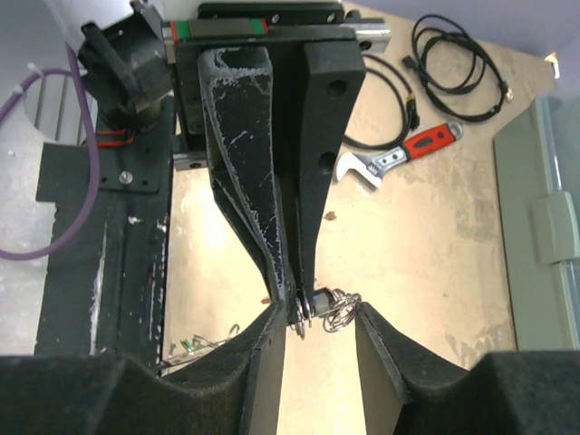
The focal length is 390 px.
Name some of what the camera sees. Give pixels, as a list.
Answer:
- keyring (336, 305)

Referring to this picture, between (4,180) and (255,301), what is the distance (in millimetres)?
289

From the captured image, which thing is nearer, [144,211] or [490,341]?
[144,211]

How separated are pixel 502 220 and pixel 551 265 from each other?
0.126 metres

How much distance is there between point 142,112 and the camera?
44.0 centimetres

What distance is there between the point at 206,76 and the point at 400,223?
1.546 feet

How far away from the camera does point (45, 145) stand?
0.447 m

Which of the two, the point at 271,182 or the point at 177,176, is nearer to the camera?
the point at 271,182

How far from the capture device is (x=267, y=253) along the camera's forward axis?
0.566 feet

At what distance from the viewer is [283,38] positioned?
0.127 m

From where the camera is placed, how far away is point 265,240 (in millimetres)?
169

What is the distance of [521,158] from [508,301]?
0.726 feet

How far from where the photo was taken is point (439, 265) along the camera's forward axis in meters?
0.554

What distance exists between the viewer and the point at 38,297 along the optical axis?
40.6 centimetres

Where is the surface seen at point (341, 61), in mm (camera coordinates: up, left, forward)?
(51, -17, 129)

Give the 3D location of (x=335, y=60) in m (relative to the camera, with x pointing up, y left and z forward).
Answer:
(0.052, -0.015, 0.128)

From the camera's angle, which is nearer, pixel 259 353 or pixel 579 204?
pixel 259 353

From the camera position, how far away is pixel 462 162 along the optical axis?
62.1 cm
